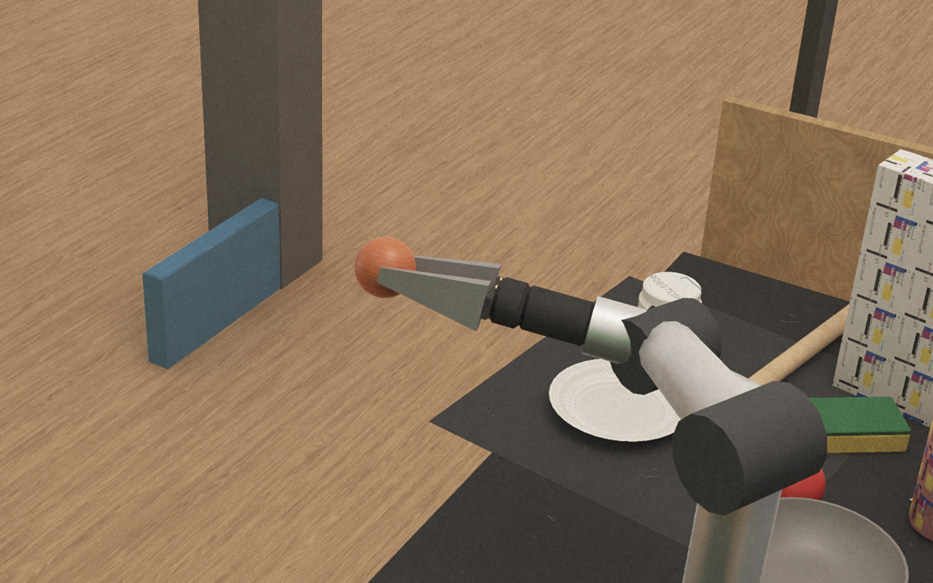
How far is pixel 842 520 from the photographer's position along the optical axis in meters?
1.516

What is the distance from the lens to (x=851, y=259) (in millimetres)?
2049

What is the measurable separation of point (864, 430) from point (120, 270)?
232.2 cm

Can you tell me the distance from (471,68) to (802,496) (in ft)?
11.072

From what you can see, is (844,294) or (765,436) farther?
(844,294)

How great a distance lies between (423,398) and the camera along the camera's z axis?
319.3 cm

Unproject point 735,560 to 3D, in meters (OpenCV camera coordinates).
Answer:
(0.186, 0.186, 1.038)

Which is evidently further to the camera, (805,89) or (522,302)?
(805,89)

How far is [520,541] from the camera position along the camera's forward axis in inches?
59.65

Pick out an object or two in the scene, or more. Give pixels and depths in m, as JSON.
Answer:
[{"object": "ball", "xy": [379, 259], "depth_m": 1.364}, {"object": "sponge", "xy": [863, 424], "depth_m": 1.665}]

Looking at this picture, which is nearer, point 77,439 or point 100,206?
point 77,439

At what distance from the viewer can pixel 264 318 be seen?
343.4 centimetres

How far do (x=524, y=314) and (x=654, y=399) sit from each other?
0.420 metres

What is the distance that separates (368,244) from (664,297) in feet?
1.631

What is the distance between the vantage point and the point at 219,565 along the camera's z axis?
2.713m

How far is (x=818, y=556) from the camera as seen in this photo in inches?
59.39

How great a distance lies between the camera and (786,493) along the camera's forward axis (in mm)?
1532

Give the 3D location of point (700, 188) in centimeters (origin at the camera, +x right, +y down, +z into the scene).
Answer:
(64.2, -28.2, 411.1)
